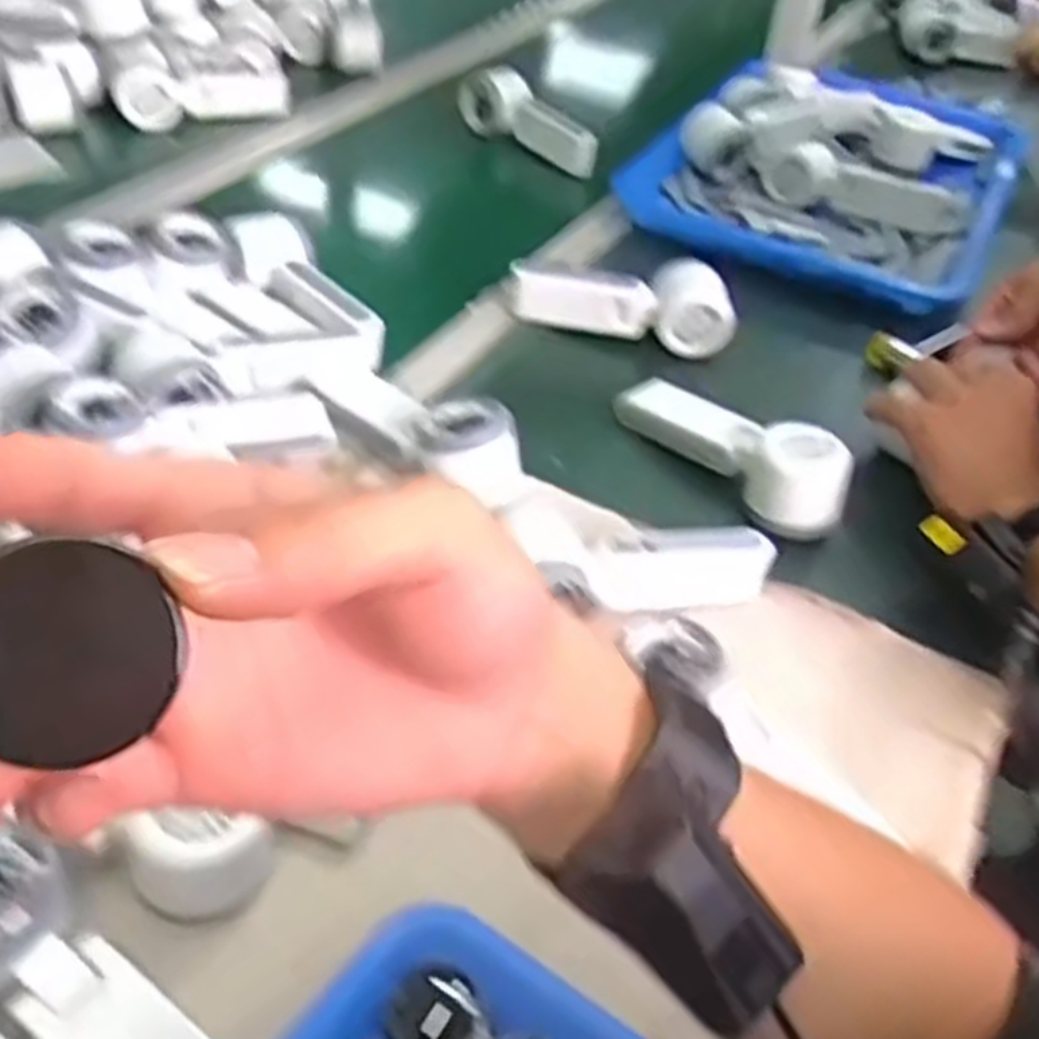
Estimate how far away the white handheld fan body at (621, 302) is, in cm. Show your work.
Opposite edges: (510, 270), (738, 322)
Actual size ~ 18.3 cm
Size in pixels = sqrt((738 - 510)**2 + (322 - 270)**2) = 234 px
Focal length ~ 1060 px
Depth = focal length * actual size / size in pixels = 1060 * 18.3 / 234 = 82.9 cm
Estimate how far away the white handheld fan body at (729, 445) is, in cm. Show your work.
Opposite edges: (613, 410), (850, 481)
Actual size ~ 16.5 cm
Size in pixels = sqrt((850 - 613)**2 + (481 - 410)**2) = 247 px
Depth = focal length * actual size / size in pixels = 1060 * 16.5 / 247 = 70.8 cm
